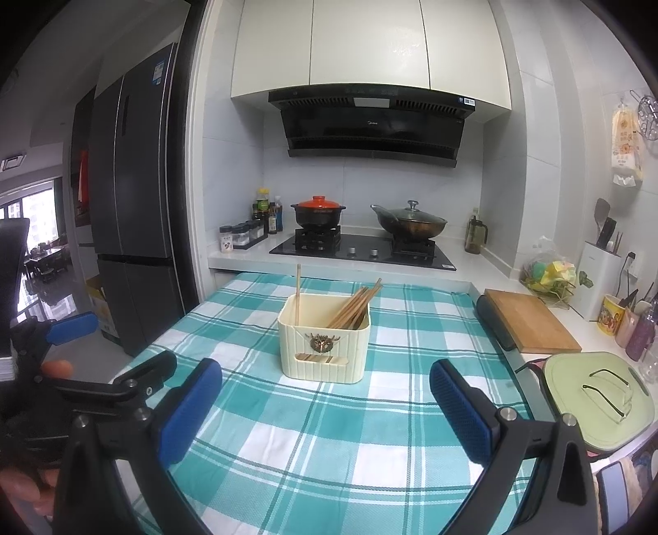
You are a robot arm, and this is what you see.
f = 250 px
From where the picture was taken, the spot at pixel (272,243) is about 1144 millimetres away.
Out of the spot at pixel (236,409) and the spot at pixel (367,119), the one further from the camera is the spot at pixel (367,119).
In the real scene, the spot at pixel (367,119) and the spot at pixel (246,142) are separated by 606 millimetres, point to point.
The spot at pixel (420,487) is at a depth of 241 millimetres.
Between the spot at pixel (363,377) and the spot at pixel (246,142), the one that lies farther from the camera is the spot at pixel (246,142).
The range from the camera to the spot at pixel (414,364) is 487 millimetres.
